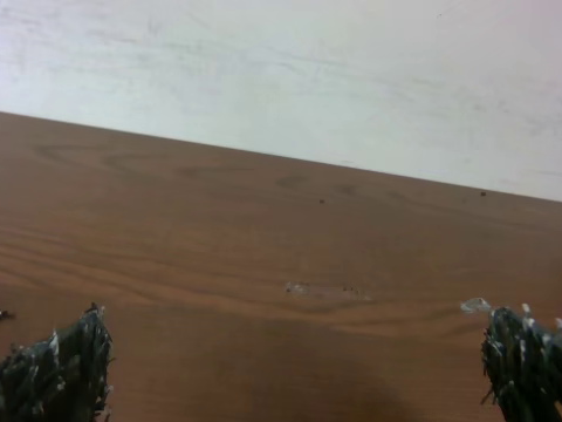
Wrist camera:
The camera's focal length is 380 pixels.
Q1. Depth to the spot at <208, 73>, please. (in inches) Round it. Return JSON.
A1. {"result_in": 21}

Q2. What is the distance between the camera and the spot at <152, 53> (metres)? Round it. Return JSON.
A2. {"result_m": 0.54}

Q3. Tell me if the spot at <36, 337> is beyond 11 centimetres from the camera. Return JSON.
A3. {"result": true}

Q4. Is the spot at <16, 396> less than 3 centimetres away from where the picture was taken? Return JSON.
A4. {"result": false}

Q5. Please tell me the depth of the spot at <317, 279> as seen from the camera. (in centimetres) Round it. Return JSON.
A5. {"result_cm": 37}

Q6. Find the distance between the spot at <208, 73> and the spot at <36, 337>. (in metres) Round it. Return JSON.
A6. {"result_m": 0.40}

